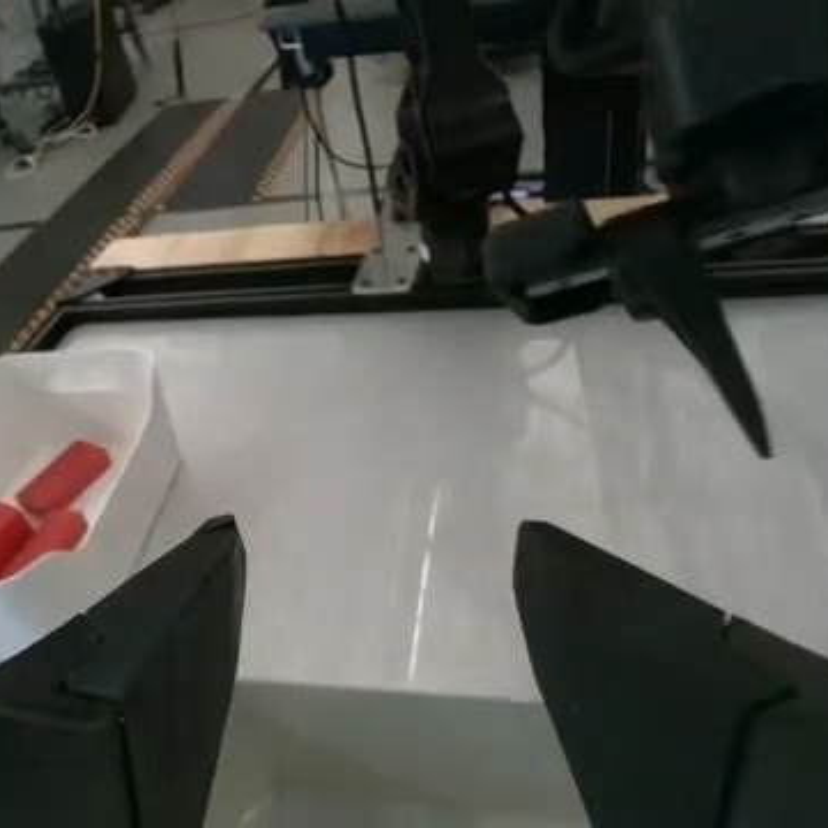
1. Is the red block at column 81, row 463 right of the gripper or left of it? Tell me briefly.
For the red block at column 81, row 463, it's left.
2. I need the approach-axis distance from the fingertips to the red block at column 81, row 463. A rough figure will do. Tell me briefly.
Something like 374 mm.
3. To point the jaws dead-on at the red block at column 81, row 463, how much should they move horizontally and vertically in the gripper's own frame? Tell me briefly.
Shift 172 mm left and 147 mm down.
